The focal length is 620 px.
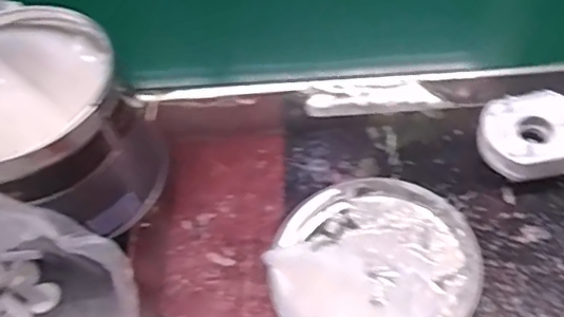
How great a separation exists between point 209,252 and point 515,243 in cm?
20.4

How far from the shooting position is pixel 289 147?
462 millimetres

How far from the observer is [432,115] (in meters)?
0.459

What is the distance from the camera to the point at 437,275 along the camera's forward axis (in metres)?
0.379

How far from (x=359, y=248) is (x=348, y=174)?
0.214 ft

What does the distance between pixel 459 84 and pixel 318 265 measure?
0.194m

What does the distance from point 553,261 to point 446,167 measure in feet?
0.321

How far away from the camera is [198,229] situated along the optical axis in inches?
16.92

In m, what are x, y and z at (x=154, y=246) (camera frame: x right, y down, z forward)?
(-0.084, 0.060, 0.428)

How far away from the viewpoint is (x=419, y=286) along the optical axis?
374 millimetres

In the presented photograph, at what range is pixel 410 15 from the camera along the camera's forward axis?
110.3cm

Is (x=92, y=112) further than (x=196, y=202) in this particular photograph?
No

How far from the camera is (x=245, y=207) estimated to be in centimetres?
43.7

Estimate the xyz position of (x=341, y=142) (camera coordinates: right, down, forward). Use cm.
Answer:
(4.5, -1.2, 45.9)

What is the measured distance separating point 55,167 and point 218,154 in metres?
0.123

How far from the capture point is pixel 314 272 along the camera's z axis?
0.372 m

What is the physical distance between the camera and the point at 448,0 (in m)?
1.084

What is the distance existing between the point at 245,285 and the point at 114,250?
0.084 meters

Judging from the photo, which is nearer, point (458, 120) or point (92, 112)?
point (92, 112)

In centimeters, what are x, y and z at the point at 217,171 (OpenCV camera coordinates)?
(-4.5, 1.0, 45.5)
